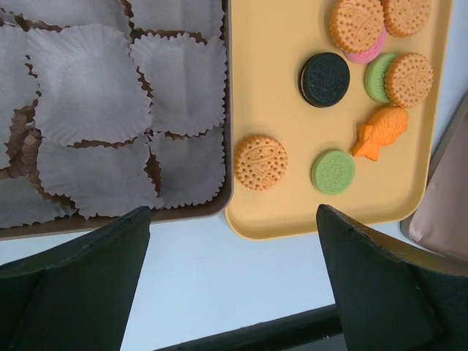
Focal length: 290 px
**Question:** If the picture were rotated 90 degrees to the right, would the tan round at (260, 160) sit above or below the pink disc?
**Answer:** Above

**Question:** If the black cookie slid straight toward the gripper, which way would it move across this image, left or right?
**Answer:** Left

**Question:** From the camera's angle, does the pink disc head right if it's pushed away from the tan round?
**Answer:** Yes

